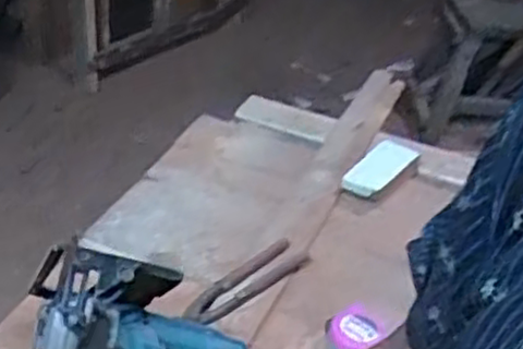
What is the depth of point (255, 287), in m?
1.001
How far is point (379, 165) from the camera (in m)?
1.163
